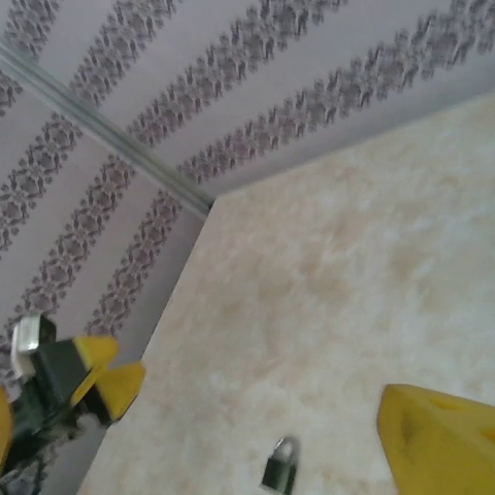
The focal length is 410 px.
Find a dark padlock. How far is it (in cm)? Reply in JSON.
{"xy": [282, 463], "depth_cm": 38.3}
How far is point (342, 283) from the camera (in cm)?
46.4
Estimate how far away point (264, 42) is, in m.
0.54
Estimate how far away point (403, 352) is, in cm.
36.0
